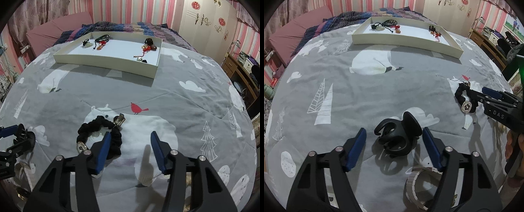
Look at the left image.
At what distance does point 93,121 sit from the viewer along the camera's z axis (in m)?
0.136

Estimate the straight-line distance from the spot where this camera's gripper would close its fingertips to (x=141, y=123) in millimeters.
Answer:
30

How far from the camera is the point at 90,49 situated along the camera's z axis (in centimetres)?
29.5

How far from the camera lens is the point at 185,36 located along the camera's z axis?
5.170 feet

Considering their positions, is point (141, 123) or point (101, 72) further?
point (101, 72)

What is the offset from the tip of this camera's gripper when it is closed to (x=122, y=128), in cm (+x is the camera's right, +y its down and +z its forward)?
(-1.3, -0.6, 1.6)

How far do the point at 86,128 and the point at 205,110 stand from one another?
0.228 metres

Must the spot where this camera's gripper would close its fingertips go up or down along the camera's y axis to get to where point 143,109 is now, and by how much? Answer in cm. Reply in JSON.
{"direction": "up", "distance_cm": 3.2}

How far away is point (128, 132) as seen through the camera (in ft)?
0.469

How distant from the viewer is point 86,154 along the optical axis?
0.231ft

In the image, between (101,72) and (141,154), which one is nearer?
(141,154)

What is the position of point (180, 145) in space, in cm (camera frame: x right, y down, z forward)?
(7.7, 5.9, 13.2)

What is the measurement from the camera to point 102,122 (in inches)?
5.34

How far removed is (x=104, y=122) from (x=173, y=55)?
0.320 m

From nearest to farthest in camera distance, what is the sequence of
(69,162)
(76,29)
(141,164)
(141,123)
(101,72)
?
(69,162) → (141,164) → (141,123) → (101,72) → (76,29)

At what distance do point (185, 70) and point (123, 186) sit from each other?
31.2cm

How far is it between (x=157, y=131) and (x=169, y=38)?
1.420m

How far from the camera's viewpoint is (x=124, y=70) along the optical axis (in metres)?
0.217

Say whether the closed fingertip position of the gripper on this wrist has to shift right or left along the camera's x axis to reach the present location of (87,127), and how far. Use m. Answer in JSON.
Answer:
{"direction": "left", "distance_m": 0.061}

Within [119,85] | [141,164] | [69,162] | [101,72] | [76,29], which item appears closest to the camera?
[69,162]

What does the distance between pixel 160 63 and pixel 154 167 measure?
10.03 inches

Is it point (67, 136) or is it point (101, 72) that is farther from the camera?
point (101, 72)

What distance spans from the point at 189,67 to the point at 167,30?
204.2cm

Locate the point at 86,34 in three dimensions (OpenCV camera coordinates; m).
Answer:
(-0.698, -1.161, 1.168)

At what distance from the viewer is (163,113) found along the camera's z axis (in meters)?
0.163

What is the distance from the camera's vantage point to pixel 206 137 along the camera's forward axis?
0.138 meters

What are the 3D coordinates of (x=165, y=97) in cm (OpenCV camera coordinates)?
(6.9, -1.9, 18.5)
